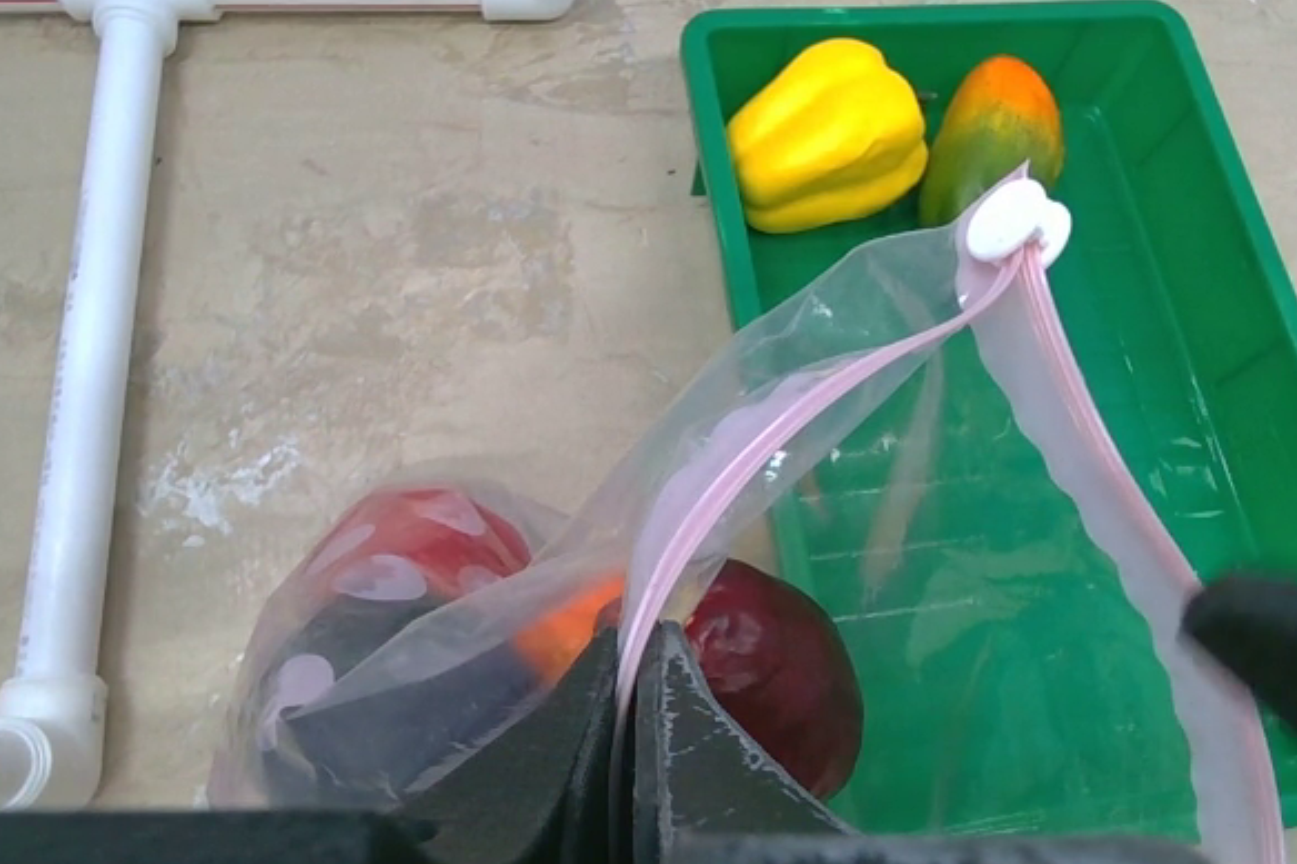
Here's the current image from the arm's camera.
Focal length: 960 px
Operator: How much is the width of the yellow pepper at pixel (831, 127) (meters)?
Robot: 0.082
Operator: What's the camera depth reading for the yellow pepper at pixel (831, 127) (meters)?
Robot: 0.406
Operator: Based on this photo, what's the distance between the yellow pepper at pixel (831, 127) and the green tray at pixel (1027, 738) (meters)?
Robot: 0.267
Operator: The green tray at pixel (1027, 738) — depth (meters)?
Robot: 0.385
